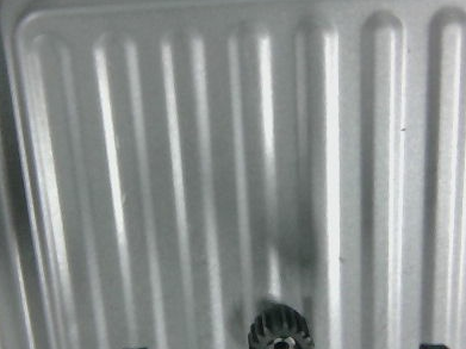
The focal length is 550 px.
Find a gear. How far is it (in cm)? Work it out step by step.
Pixel: (281, 344)
Edges: (249, 344), (312, 339)
Span in pixels = √((312 - 249)² + (344 - 339)²) = 63 px
Real span ≈ 2.0 cm
Distance from the camera = focal length × real span / span in pixels = 550 × 2.0 / 63 = 17.5 cm
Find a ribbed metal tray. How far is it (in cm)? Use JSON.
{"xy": [342, 116], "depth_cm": 17.1}
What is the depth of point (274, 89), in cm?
16.9
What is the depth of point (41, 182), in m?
0.18
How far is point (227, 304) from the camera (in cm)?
18.7
